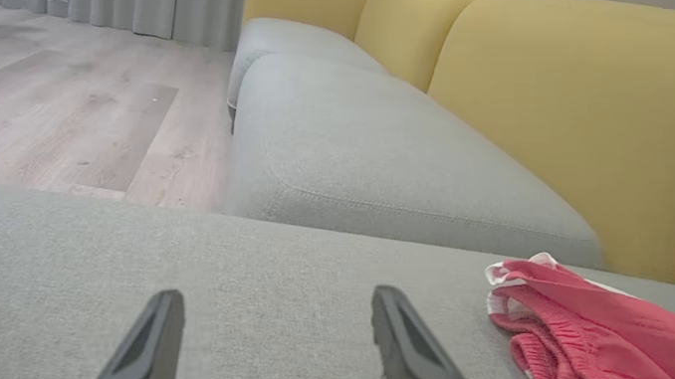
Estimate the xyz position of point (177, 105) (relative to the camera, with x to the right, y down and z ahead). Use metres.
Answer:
(-0.688, -0.360, 2.092)

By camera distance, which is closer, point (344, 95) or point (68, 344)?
point (68, 344)

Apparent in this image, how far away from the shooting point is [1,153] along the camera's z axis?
1.257 m

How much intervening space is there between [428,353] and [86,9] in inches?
156.81

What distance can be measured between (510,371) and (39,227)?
0.360m

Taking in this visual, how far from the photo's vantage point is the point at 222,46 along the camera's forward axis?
3684 millimetres

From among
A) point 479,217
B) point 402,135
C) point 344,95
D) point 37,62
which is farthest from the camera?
point 37,62

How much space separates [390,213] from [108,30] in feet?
10.821

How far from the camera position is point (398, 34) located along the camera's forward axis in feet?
6.884

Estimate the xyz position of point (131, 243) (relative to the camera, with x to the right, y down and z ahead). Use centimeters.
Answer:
(-15.9, 4.1, 36.0)

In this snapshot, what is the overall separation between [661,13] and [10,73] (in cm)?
217.7

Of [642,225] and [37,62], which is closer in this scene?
[642,225]

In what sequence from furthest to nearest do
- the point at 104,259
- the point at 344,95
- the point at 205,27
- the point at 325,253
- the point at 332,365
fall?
the point at 205,27 > the point at 344,95 > the point at 325,253 > the point at 104,259 > the point at 332,365

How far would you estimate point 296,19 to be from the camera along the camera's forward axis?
2.858m

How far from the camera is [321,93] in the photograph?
1127mm

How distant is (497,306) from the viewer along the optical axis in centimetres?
37.1

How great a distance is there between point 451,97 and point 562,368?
1.339 metres

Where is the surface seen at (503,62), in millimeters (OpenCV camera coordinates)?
(410, -314, 1336)

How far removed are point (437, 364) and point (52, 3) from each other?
4058 millimetres

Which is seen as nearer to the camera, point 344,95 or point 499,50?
point 344,95

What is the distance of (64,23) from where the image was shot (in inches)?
126.67

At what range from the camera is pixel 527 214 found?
2.540 ft

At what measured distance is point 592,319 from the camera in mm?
314
